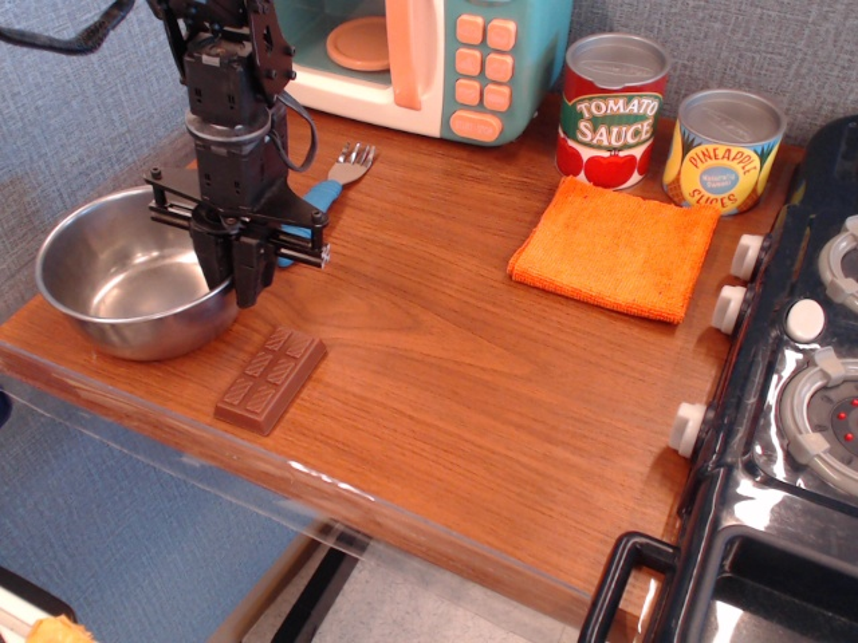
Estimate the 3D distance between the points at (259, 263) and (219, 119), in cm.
8.0
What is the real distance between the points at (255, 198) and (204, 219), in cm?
3.4
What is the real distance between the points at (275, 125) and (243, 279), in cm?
8.4
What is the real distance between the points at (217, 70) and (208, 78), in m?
0.007
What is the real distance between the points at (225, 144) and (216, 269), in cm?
8.5
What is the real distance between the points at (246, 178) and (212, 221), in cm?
4.3
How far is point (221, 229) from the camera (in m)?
0.43
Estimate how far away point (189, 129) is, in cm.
38.4
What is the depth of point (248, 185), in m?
0.40
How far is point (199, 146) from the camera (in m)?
0.40
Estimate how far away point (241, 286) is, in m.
0.44
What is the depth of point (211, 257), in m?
0.44
